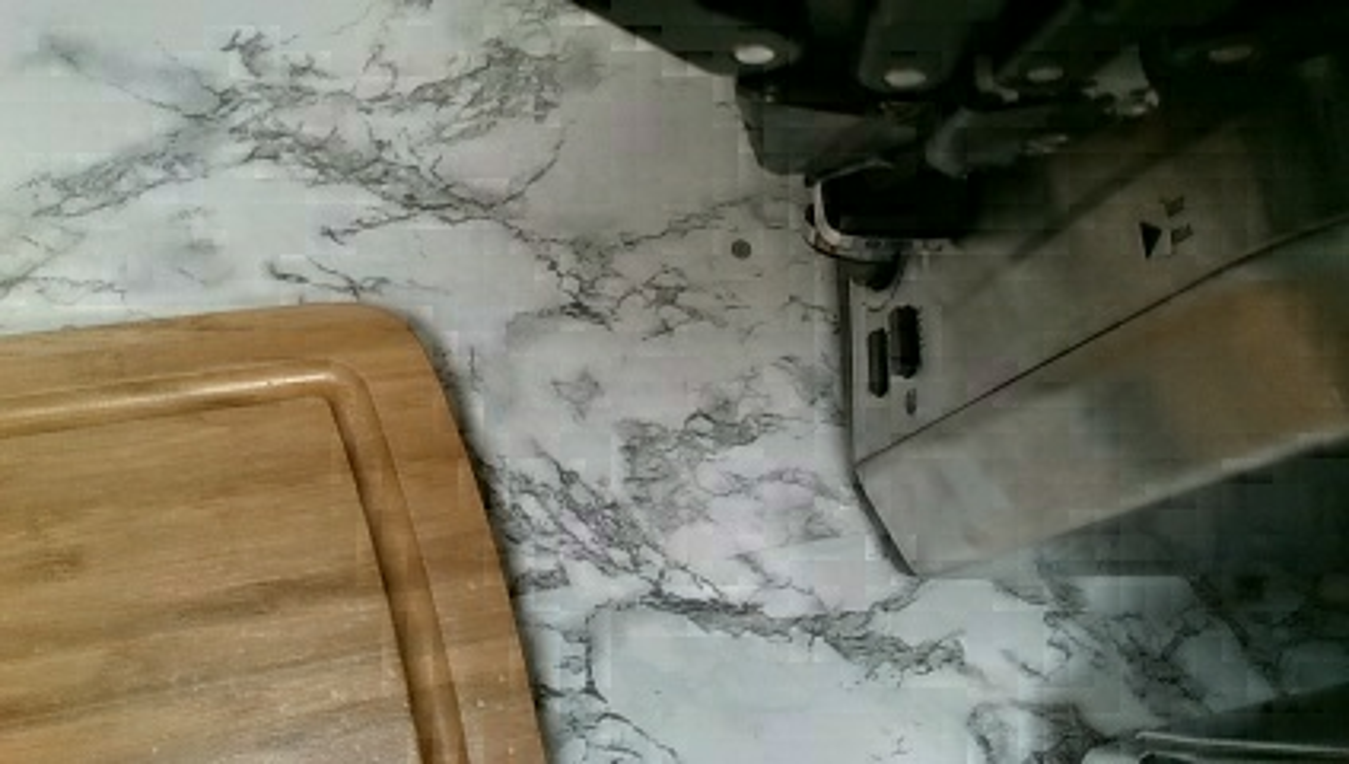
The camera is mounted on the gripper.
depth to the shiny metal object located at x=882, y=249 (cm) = 22
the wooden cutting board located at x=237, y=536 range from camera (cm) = 22
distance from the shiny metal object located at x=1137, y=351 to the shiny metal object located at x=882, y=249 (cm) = 8
